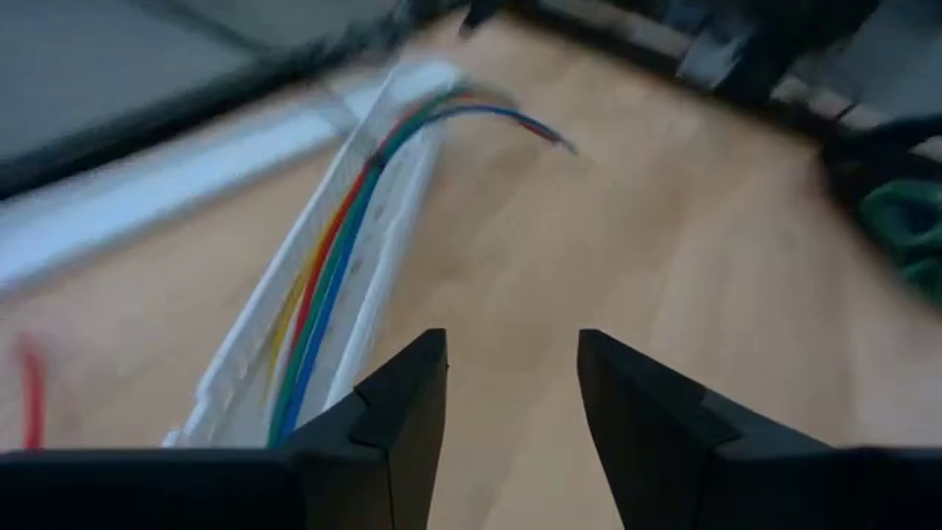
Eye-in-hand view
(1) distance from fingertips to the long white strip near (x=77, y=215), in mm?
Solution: roughly 289 mm
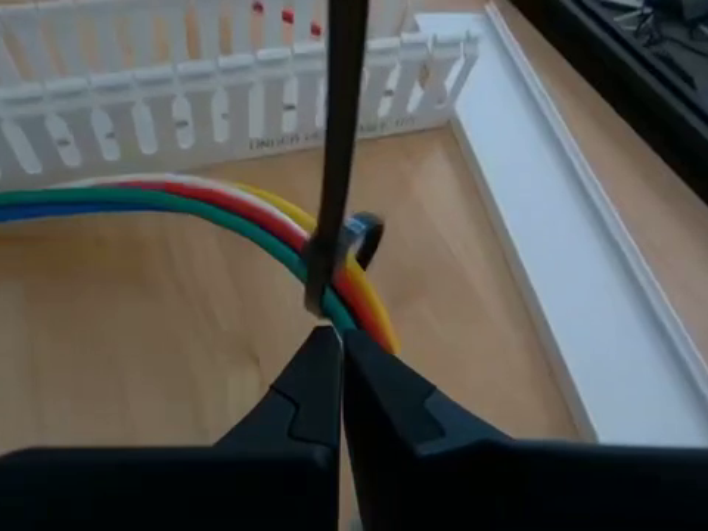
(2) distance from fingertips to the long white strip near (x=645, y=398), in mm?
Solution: roughly 128 mm
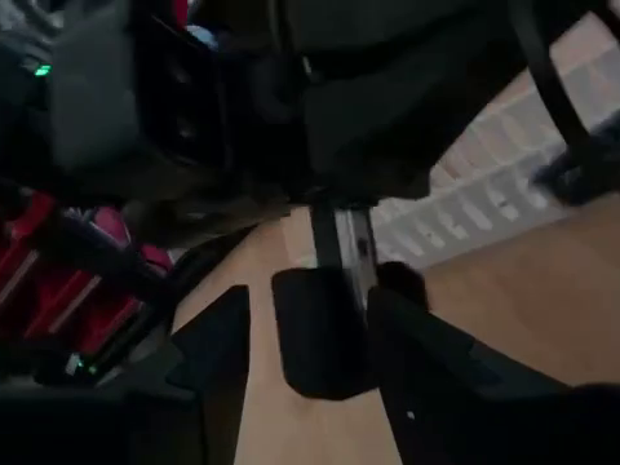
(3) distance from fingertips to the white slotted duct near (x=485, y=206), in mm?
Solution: roughly 188 mm
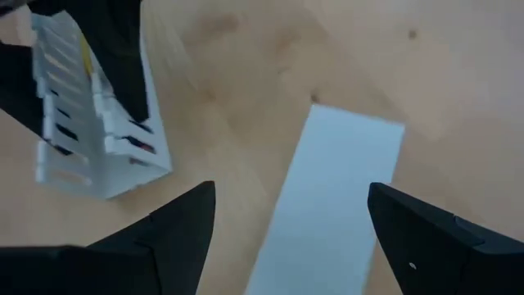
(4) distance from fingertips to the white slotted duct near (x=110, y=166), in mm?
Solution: roughly 138 mm
